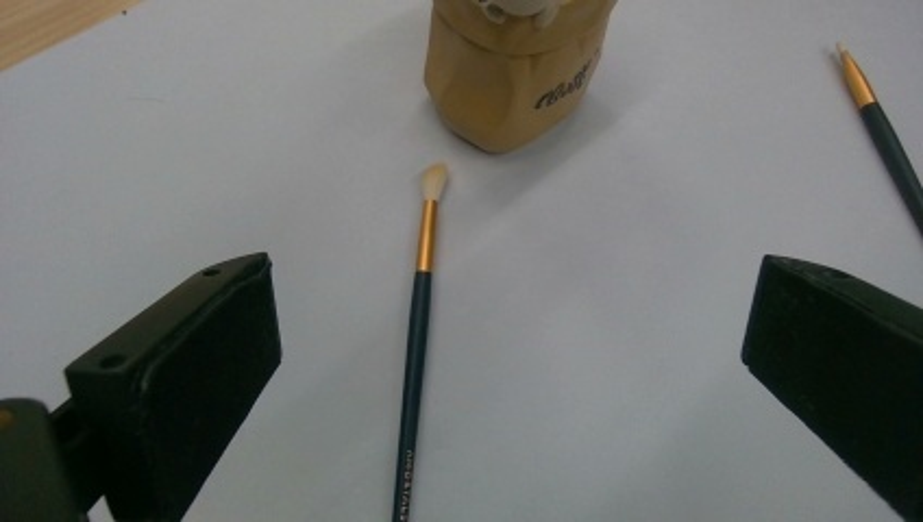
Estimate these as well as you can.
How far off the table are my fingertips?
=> 8.8 centimetres
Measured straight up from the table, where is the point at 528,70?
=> 5.3 centimetres
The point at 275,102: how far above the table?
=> 0.0 centimetres
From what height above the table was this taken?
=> 19.5 centimetres
